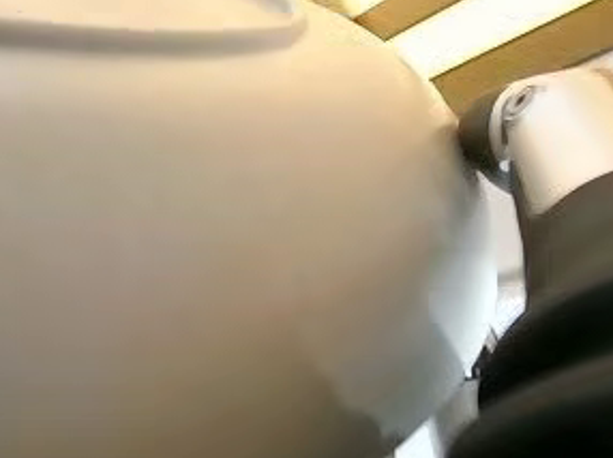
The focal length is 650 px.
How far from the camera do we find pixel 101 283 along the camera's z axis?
0.207 feet

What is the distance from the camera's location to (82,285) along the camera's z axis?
2.45 inches

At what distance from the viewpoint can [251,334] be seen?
7.3 centimetres

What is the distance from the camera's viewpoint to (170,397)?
0.219ft

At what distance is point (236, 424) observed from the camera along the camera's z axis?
0.072m

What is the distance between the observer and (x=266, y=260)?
7.4 centimetres

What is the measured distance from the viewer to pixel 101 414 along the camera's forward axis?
2.46 inches

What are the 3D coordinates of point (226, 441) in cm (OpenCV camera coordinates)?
(-0.9, 2.3, 7.1)

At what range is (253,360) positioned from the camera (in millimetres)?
73

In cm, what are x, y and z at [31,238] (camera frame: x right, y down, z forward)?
(-2.6, 0.1, 6.1)

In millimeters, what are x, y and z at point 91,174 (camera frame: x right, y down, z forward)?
(-22, -6, 65)

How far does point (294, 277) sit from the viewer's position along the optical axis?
0.250 feet
